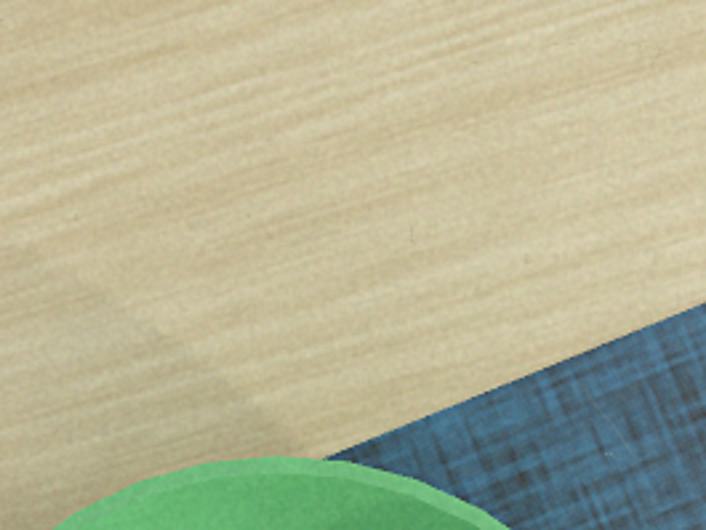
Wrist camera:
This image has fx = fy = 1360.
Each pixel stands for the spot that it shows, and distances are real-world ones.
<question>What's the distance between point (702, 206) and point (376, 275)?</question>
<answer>7.1 cm</answer>
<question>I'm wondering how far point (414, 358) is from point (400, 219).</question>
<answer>3.0 cm</answer>
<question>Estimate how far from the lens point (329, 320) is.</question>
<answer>29.8 cm</answer>
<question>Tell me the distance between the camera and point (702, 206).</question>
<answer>29.6 cm</answer>
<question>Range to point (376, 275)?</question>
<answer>29.8 cm</answer>
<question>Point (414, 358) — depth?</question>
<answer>29.7 cm</answer>
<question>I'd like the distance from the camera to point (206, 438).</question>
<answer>29.8 cm</answer>
